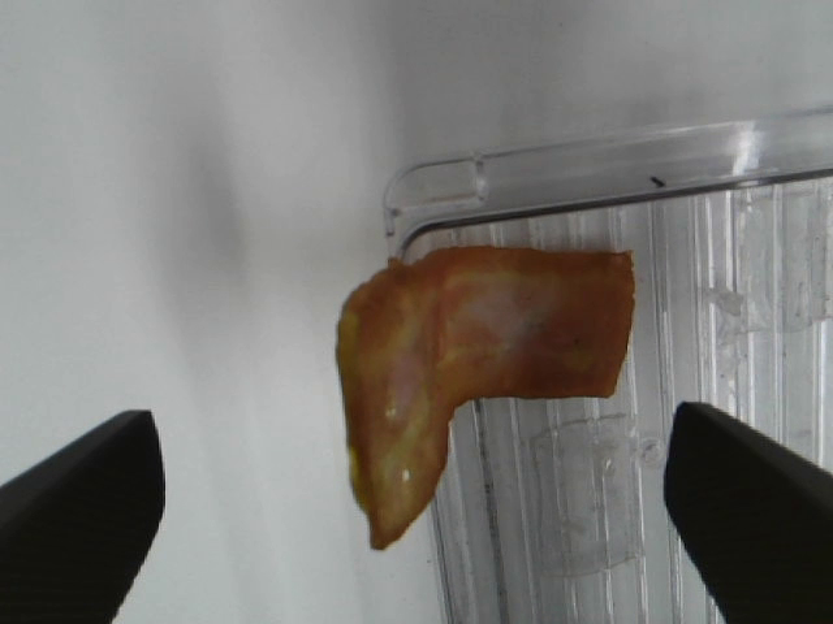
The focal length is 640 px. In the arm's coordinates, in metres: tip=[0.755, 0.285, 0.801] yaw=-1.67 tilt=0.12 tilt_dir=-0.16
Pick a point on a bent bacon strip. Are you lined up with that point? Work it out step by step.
Bent bacon strip: pixel (483, 338)
Spot straight below the gripper: (413, 452)
Gap right in the image ≈ 0.021 m
Gap up in the image ≈ 0.003 m
Image right, in the arm's axes = (cos(yaw), sin(yaw)) = (cos(-1.67), sin(-1.67)) = (-0.099, -0.995)
Image up, in the arm's axes = (-sin(yaw), cos(yaw)) = (0.995, -0.099)
Move = gap right * image right + gap up * image up = 0.021 * (-0.099, -0.995) + 0.003 * (0.995, -0.099) = (0.001, -0.021) m
Goal = tip + move = (0.755, 0.285) + (0.001, -0.021) = (0.756, 0.264) m
Distance to move = sqrt(0.001^2 + (-0.021)^2) = 0.021 m
Lined up (within 0.02 m)? 0.021 >= 0.02, so no
